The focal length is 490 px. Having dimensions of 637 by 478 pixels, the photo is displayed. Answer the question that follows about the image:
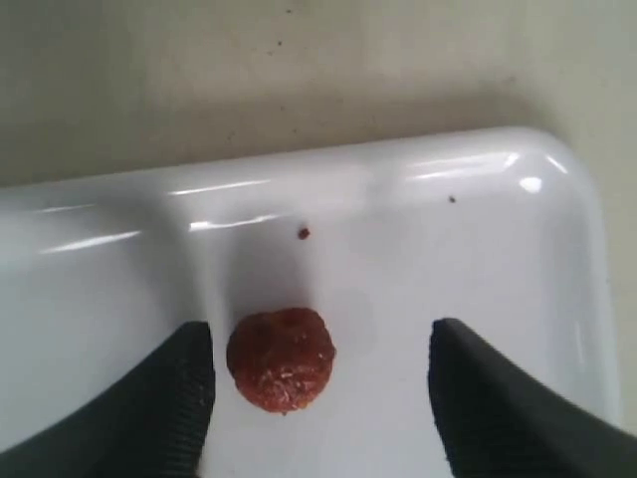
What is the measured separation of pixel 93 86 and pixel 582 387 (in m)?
0.17

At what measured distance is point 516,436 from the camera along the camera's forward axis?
7.4cm

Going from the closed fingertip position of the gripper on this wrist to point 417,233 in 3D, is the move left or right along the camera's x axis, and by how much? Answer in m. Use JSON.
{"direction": "right", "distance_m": 0.029}

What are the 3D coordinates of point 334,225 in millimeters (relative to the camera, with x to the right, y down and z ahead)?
(5, 2, 139)

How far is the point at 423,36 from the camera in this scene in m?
0.15

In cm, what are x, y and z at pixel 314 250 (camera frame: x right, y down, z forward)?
(-0.1, 0.9, 13.8)

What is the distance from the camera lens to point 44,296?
12.0cm

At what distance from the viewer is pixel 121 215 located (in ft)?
0.40

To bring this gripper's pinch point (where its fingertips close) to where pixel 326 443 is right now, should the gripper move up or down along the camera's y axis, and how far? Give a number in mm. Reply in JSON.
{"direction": "down", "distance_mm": 30}

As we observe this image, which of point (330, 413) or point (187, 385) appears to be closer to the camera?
point (187, 385)

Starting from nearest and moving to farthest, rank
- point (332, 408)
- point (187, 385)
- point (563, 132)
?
point (187, 385), point (332, 408), point (563, 132)

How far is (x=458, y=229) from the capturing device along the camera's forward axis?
0.493 ft

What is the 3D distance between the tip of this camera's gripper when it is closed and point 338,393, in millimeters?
27

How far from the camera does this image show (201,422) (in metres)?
0.11

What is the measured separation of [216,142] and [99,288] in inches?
1.86

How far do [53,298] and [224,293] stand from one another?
0.135 feet

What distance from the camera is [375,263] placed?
0.470 feet

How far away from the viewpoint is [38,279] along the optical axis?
12.0 cm

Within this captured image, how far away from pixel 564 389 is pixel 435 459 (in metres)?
0.05

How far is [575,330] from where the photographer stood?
0.525ft

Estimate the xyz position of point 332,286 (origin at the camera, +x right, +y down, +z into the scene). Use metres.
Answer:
(0.005, 0.019, 0.140)

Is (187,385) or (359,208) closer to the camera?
(187,385)

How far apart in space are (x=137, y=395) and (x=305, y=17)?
0.344 ft

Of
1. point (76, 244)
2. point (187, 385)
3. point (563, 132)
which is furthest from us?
point (563, 132)

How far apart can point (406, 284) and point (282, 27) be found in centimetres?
8.1

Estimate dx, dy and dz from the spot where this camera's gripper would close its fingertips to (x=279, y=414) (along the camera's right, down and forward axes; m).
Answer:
(-0.012, 0.020, 0.017)

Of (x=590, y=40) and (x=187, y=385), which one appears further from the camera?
(x=590, y=40)
